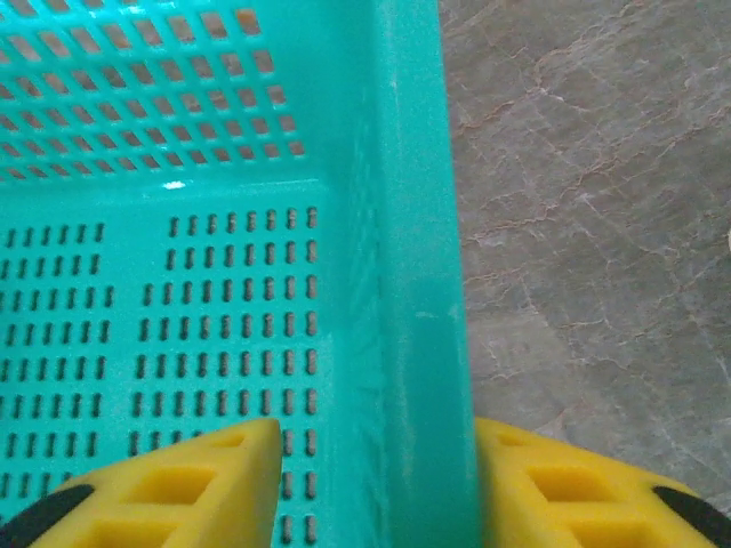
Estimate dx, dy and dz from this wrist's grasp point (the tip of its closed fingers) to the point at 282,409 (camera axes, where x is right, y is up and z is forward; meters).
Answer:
(-0.034, -0.019, 0.080)

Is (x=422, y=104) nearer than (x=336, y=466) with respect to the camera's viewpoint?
Yes

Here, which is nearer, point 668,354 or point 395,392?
point 395,392

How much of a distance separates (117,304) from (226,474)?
153 millimetres

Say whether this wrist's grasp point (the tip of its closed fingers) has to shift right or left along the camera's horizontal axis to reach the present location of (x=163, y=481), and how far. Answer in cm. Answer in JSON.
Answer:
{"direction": "left", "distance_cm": 3.3}

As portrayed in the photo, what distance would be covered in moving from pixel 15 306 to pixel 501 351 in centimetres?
21.2

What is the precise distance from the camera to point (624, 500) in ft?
0.201

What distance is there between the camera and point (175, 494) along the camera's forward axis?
0.072 meters

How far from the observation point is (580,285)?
0.568ft

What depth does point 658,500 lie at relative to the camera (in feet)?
0.197

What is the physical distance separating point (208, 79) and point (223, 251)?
71 millimetres

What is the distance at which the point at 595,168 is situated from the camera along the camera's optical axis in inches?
7.13

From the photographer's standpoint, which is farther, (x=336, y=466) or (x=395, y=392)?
(x=336, y=466)

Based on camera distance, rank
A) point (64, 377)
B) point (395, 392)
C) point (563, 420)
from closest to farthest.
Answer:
point (395, 392) < point (563, 420) < point (64, 377)

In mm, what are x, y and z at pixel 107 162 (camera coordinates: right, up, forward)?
(-110, 45, 185)

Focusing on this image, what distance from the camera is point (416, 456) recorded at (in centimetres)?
6.4

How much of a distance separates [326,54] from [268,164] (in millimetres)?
63

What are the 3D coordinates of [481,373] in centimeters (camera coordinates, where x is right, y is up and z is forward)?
(4.3, -4.0, 17.1)

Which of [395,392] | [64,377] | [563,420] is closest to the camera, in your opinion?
[395,392]

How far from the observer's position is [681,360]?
162 mm

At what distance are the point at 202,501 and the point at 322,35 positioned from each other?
124 mm

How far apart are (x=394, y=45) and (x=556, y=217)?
12.7cm

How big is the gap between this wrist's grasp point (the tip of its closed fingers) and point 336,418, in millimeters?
78

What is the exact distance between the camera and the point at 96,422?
180mm

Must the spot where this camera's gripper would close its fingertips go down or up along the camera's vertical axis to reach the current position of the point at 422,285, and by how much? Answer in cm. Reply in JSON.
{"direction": "up", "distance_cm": 3.3}

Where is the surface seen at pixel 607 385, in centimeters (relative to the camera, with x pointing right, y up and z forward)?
(8.8, -4.3, 16.4)

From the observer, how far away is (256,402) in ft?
0.572
